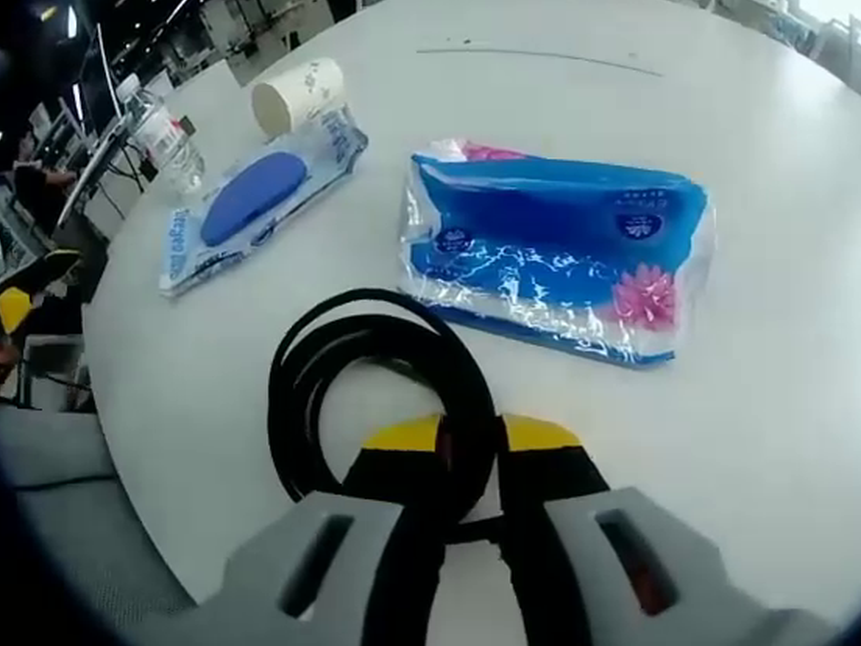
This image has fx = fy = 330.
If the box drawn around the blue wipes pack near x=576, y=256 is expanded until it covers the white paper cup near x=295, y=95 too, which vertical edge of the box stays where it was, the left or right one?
right
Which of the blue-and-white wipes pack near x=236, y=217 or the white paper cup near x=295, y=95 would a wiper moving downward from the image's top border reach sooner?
the white paper cup
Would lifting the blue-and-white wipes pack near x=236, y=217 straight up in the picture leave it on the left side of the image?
yes
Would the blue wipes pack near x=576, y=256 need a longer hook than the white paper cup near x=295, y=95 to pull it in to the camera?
no
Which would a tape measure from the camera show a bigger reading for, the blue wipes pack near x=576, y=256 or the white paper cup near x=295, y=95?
the white paper cup
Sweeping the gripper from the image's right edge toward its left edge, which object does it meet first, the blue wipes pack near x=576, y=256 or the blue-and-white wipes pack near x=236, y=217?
the blue wipes pack
